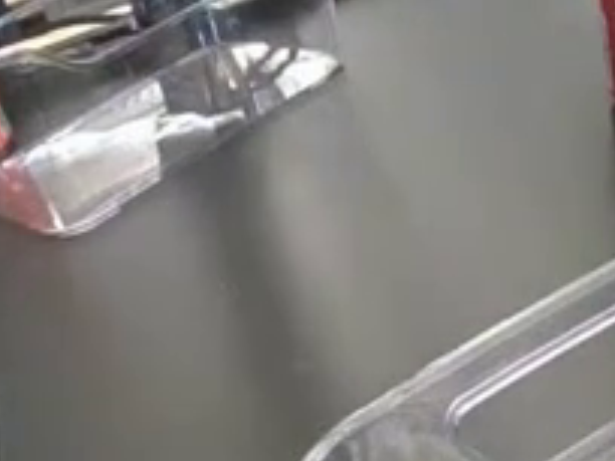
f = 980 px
Query: how far is pixel (97,176) from pixel (43,227) in real life
Result: The estimated distance from pixel (97,176) to pixel (43,227) is 5.1 centimetres.
Query: From this vantage point, how far off is pixel (104,396)?
Result: From the lens, pixel (104,396) is about 37.6 centimetres away.
Query: What is the depth value of pixel (43,227)?
Result: Pixel (43,227) lies at roughly 52.0 centimetres from the camera.
Query: Which sits in front relative to the camera, pixel (176,357) or pixel (456,146)?
Result: Looking at pixel (176,357) and pixel (456,146), the camera sits closer to pixel (176,357).
Query: How far into the scene is pixel (94,396), counting from the camera?
Result: The camera's distance to pixel (94,396) comes out to 37.8 centimetres.
Query: Depth to pixel (97,176), please.
Result: In this image, the depth of pixel (97,176) is roughly 55.4 centimetres.
Query: How far does the camera sit from pixel (164,191)?
Result: Seen from the camera, pixel (164,191) lies at a depth of 52.9 centimetres.
Query: Next, the distance between pixel (456,146) and pixel (94,396).
Result: The segment joining pixel (456,146) and pixel (94,396) has a length of 22.1 centimetres.
